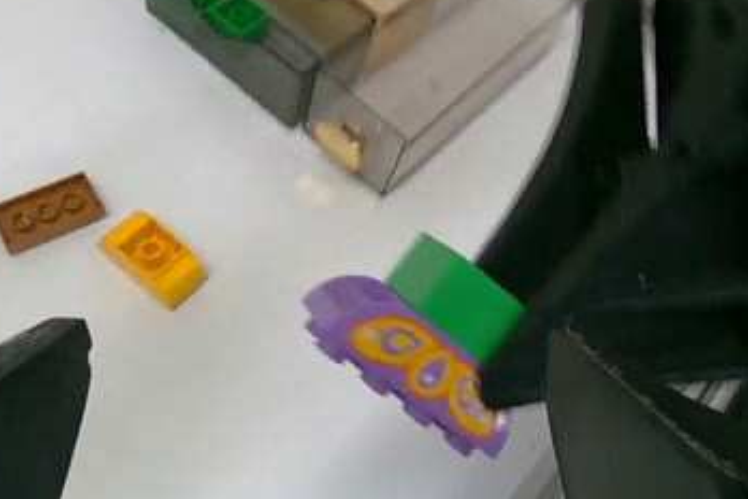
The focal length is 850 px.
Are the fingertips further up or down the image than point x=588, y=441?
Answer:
Up
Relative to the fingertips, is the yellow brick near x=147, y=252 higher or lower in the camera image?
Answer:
Higher
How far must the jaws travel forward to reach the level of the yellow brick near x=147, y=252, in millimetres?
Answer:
244 millimetres
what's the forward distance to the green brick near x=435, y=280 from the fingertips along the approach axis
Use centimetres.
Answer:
5.5 centimetres
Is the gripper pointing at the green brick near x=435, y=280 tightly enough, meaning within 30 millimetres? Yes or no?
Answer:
No
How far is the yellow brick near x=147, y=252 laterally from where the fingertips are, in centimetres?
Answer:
11.8 centimetres to the left
